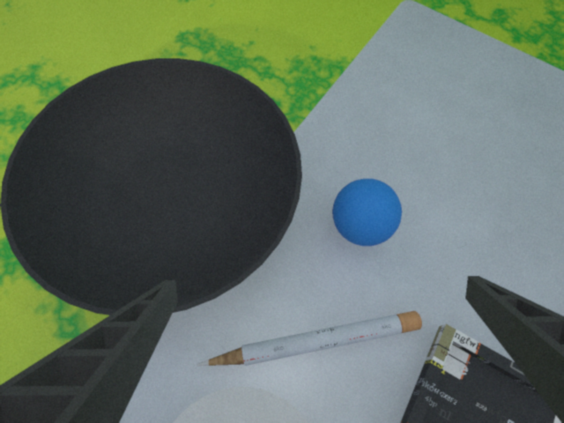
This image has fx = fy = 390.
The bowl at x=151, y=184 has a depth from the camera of 26.9 cm.
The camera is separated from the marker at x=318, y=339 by 22.4 cm.
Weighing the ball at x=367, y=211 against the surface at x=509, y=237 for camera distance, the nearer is the ball at x=367, y=211.
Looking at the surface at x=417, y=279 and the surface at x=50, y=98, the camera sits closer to the surface at x=417, y=279.
